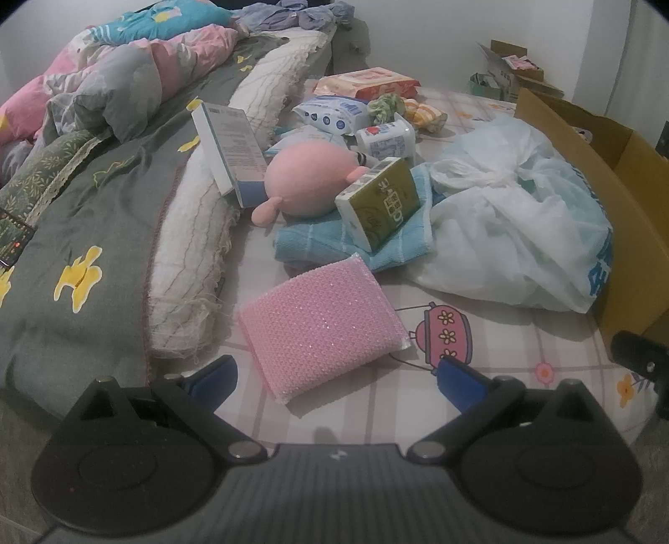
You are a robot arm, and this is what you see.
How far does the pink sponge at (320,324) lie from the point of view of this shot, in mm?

225 mm

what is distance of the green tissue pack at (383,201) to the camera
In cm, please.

26.0 cm

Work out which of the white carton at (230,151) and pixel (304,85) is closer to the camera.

The white carton at (230,151)

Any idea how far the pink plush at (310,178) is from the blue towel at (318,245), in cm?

6.4 cm

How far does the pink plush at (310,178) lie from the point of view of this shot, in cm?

27.1 cm

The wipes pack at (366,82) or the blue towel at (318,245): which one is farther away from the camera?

The wipes pack

